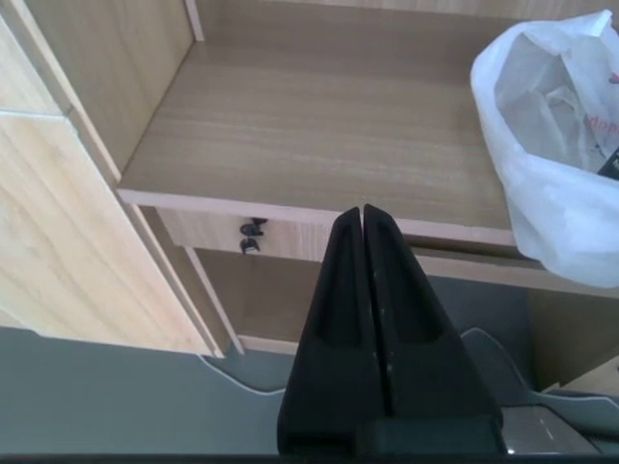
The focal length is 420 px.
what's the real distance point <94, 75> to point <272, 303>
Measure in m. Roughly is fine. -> 0.71 m
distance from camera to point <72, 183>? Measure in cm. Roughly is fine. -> Looks like 52 cm.
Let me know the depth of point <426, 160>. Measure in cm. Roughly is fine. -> Maybe 55 cm.
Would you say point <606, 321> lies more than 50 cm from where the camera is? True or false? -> True
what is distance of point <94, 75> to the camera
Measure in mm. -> 464 mm.
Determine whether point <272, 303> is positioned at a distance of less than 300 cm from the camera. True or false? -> True
